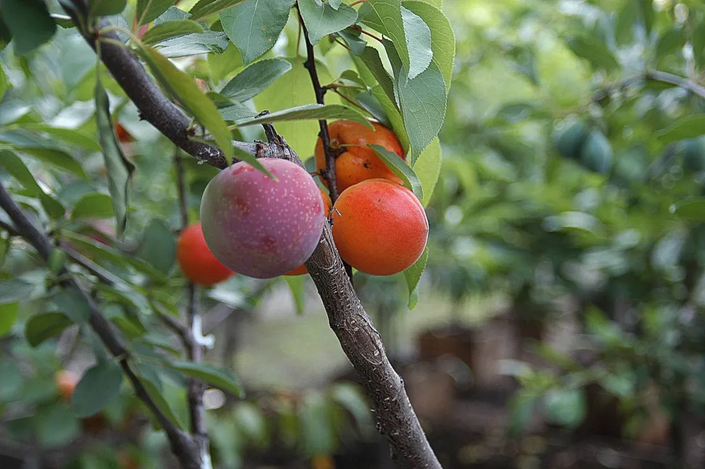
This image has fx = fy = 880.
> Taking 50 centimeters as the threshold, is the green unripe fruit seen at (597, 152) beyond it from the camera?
Yes.
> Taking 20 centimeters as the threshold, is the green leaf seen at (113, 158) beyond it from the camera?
Yes.
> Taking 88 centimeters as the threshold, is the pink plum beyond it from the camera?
No.
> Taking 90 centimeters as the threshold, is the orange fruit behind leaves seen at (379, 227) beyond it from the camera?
No.
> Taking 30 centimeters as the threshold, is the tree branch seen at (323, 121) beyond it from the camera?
Yes.
